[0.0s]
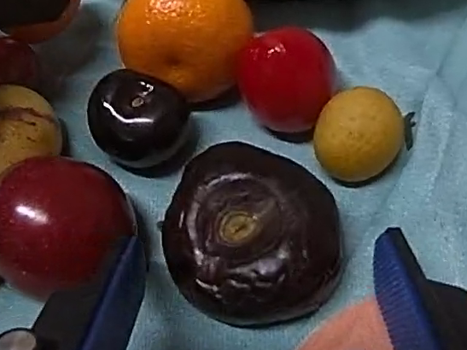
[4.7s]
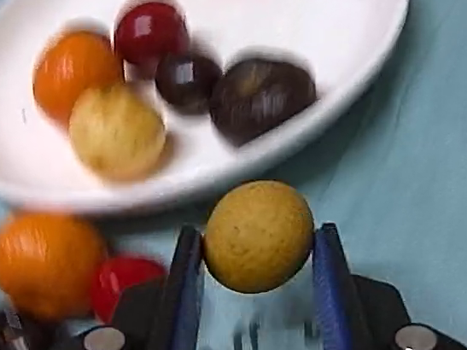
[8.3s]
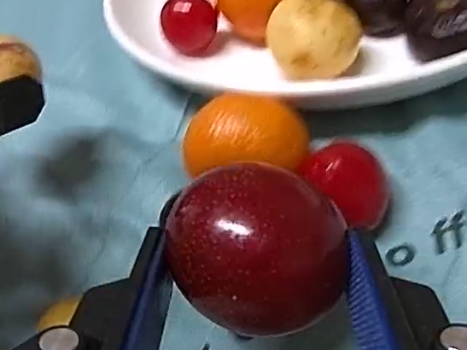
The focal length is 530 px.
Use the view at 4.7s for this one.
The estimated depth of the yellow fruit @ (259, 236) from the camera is 11.2 centimetres.
